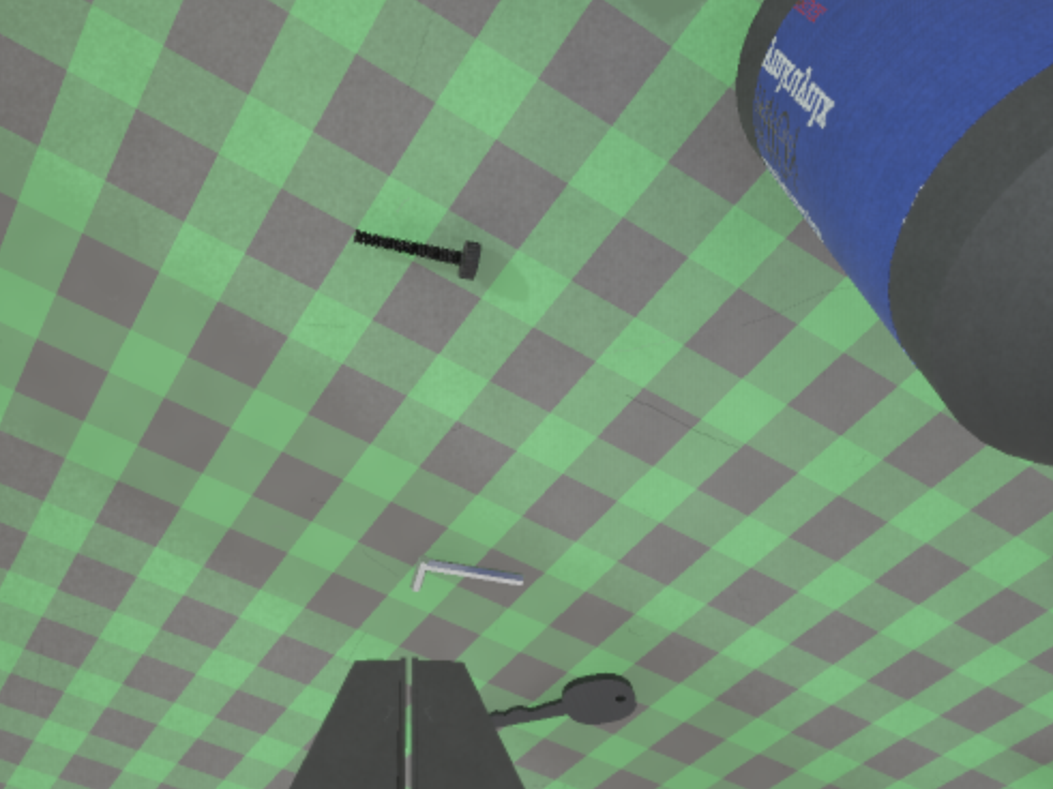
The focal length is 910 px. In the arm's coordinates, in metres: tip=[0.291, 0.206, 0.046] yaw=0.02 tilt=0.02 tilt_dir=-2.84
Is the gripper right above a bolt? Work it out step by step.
Bolt: pixel (427, 251)
Spot straight below the gripper: (422, 267)
Error right in the image: about 0.001 m
Error up in the image: about 0.008 m
Image right, in the arm's axes = (cos(yaw), sin(yaw)) = (cos(0.02), sin(0.02)) = (1.000, 0.020)
Image up, in the arm's axes = (-sin(yaw), cos(yaw)) = (-0.020, 1.000)
Move = error right * image right + error up * image up = 0.001 * (1.000, 0.020) + 0.008 * (-0.020, 1.000) = (0.001, 0.008) m
Target = tip + move = (0.291, 0.206) + (0.001, 0.008) = (0.292, 0.214) m
Distance to move = sqrt(0.001^2 + 0.008^2) = 0.008 m
Lined up (within 0.02 m)? 0.008 < 0.02, so yes
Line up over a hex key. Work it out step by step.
Hex key: pixel (462, 571)
Spot straight below the gripper: (422, 267)
Error right in the image: about 0.014 m
Error up in the image: about -0.109 m
Image right, in the arm's axes = (cos(yaw), sin(yaw)) = (cos(0.02), sin(0.02)) = (1.000, 0.020)
Image up, in the arm's axes = (-sin(yaw), cos(yaw)) = (-0.020, 1.000)
Move = error right * image right + error up * image up = 0.014 * (1.000, 0.020) + (-0.109) * (-0.020, 1.000) = (0.016, -0.109) m
Target = tip + move = (0.291, 0.206) + (0.016, -0.109) = (0.307, 0.097) m
Distance to move = sqrt(0.016^2 + (-0.109)^2) = 0.110 m
Lined up to begin with (within 0.02 m)? 0.110 >= 0.02, so no
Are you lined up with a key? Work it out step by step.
Key: pixel (580, 702)
Spot straight below the gripper: (422, 267)
Error right in the image: about 0.060 m
Error up in the image: about -0.178 m
Image right, in the arm's axes = (cos(yaw), sin(yaw)) = (cos(0.02), sin(0.02)) = (1.000, 0.020)
Image up, in the arm's axes = (-sin(yaw), cos(yaw)) = (-0.020, 1.000)
Move = error right * image right + error up * image up = 0.060 * (1.000, 0.020) + (-0.178) * (-0.020, 1.000) = (0.064, -0.177) m
Target = tip + move = (0.291, 0.206) + (0.064, -0.177) = (0.355, 0.029) m
Distance to move = sqrt(0.064^2 + (-0.177)^2) = 0.188 m
Lined up (within 0.02 m)? 0.188 >= 0.02, so no
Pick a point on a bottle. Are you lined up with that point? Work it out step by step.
Bottle: pixel (946, 153)
Spot straight below the gripper: (422, 267)
Error right in the image: about 0.072 m
Error up in the image: about 0.066 m
Image right, in the arm's axes = (cos(yaw), sin(yaw)) = (cos(0.02), sin(0.02)) = (1.000, 0.020)
Image up, in the arm's axes = (-sin(yaw), cos(yaw)) = (-0.020, 1.000)
Move = error right * image right + error up * image up = 0.072 * (1.000, 0.020) + 0.066 * (-0.020, 1.000) = (0.071, 0.067) m
Target = tip + move = (0.291, 0.206) + (0.071, 0.067) = (0.362, 0.273) m
Distance to move = sqrt(0.071^2 + 0.067^2) = 0.098 m
Lined up (within 0.02 m)? 0.098 >= 0.02, so no
